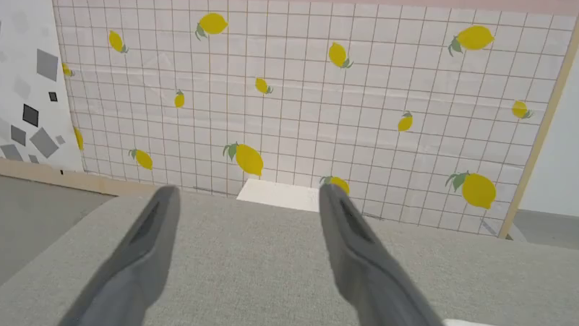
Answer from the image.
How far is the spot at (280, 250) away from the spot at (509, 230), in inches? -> 32.7
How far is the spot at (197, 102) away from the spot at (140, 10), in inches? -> 11.0
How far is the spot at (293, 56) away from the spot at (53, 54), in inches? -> 28.2
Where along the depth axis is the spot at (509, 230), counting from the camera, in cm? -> 99.7
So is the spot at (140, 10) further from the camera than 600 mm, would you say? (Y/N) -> Y
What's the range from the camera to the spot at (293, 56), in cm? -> 89.6
